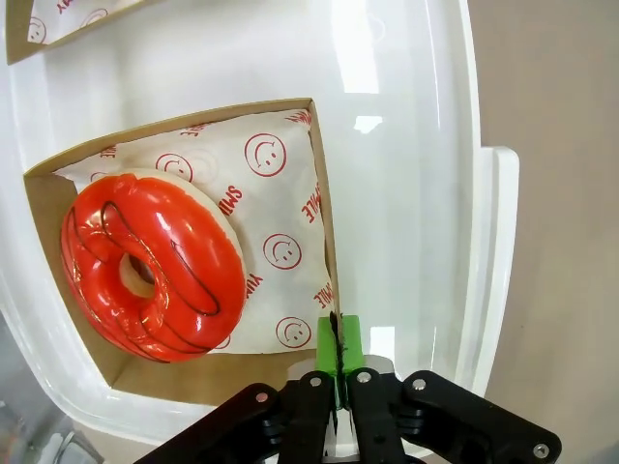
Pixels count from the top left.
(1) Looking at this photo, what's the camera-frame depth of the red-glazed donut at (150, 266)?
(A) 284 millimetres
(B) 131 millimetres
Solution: B
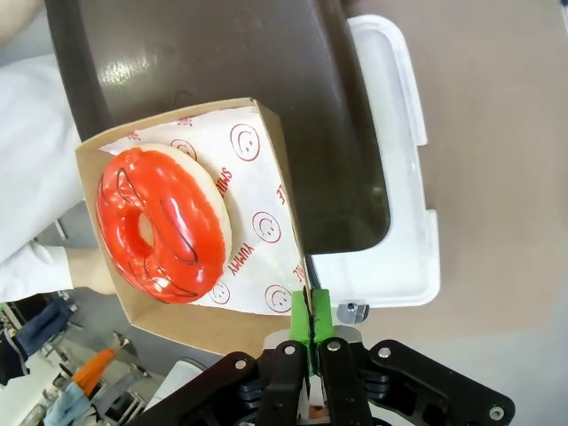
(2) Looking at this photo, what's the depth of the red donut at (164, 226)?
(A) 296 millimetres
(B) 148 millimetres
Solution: B
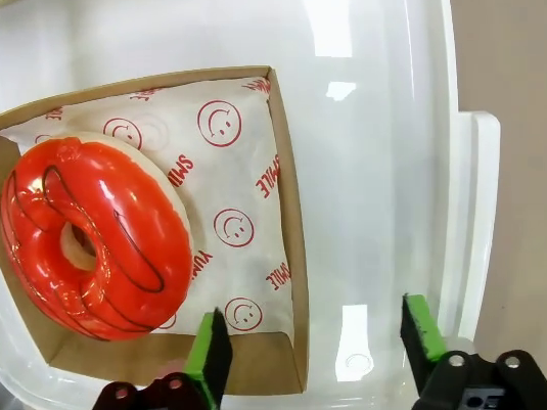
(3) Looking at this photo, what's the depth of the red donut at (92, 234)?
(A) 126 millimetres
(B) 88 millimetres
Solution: A
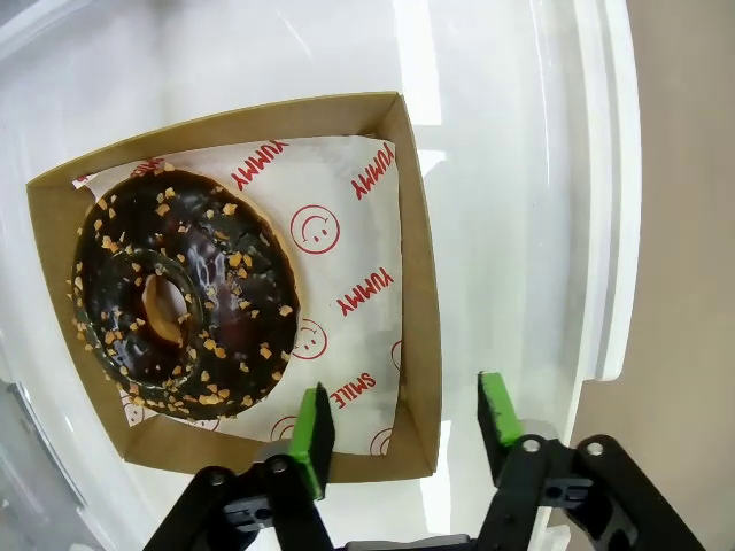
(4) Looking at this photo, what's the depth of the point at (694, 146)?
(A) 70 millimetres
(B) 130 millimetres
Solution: B
